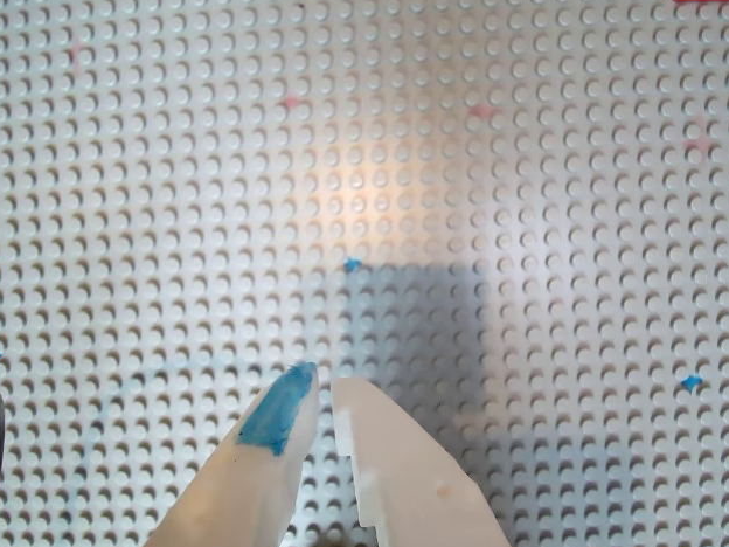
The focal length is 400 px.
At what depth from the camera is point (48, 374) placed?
20.7 centimetres

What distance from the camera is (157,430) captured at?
0.206m

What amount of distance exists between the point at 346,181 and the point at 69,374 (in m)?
0.183

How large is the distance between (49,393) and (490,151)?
0.871ft

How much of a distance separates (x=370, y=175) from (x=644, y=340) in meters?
0.156

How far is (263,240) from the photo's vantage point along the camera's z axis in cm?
21.5

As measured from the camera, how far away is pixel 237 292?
213mm

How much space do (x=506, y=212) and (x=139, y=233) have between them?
0.191 metres

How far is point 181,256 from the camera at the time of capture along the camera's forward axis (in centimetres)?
21.3

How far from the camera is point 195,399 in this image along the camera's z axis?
20.9cm

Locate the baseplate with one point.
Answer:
(514, 170)

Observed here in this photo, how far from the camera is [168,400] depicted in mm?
208

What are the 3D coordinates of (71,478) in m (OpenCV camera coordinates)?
(-0.164, 0.115, 0.208)

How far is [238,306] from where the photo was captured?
213 millimetres

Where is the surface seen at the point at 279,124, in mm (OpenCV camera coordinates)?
(-43, -75, 207)
